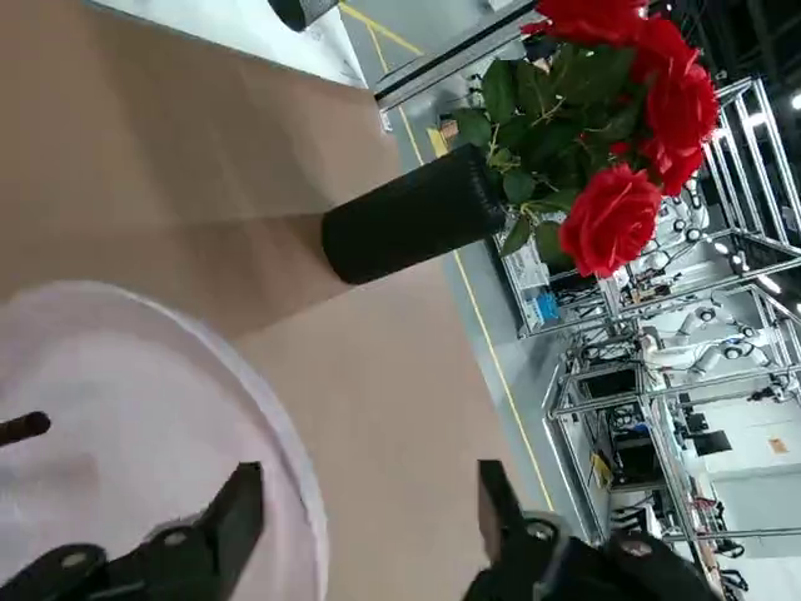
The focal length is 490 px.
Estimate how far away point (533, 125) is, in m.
0.458
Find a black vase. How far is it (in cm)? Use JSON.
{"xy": [413, 215], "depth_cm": 49.6}
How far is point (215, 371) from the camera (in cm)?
17.6
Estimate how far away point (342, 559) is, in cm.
42.6
